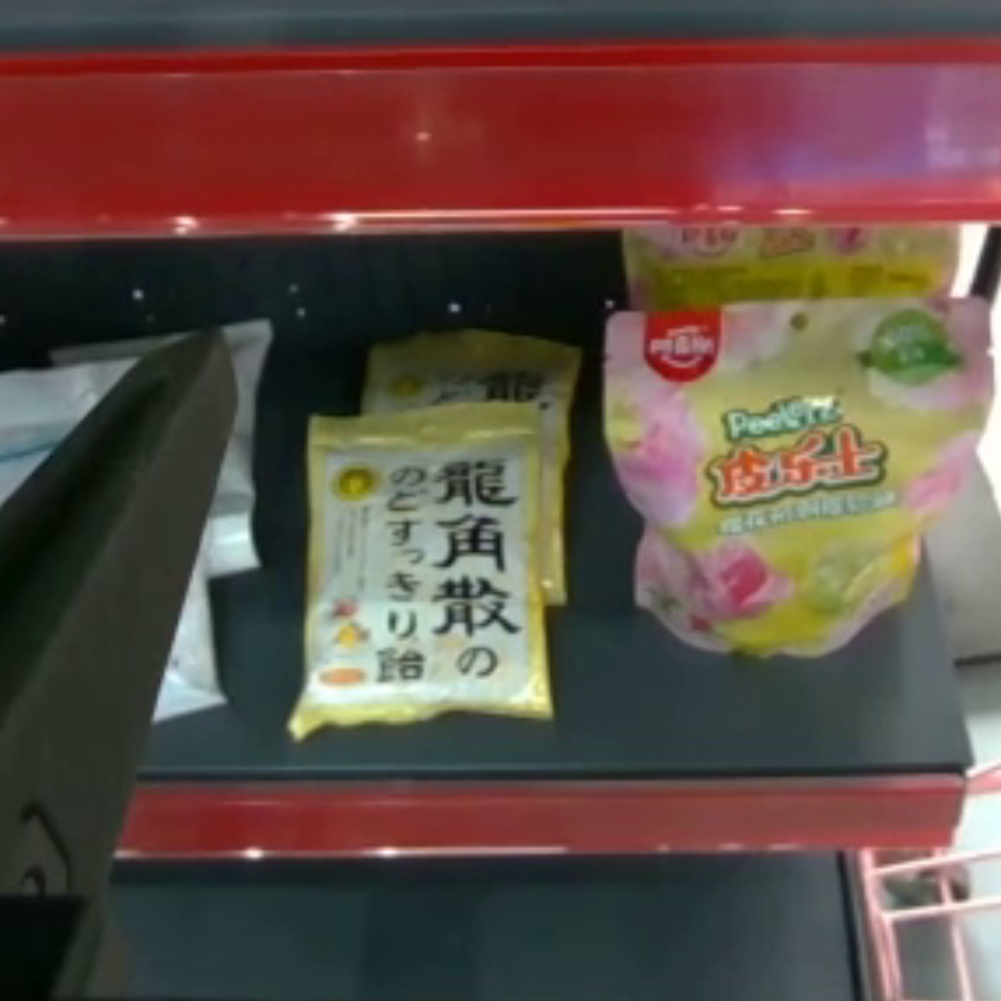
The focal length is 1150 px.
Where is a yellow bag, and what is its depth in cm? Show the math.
Pixel: (425, 607)
Endpoints: (310, 573), (530, 565)
Apparent span = √((530 − 310)² + (573 − 565)²) = 220 px
Real span ≈ 12.2 cm
Distance = focal length × real span / apparent span = 1150 × 12.2 / 220 = 63.8 cm
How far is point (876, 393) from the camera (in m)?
0.527
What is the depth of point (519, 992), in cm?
88.8
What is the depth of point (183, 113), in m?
0.246
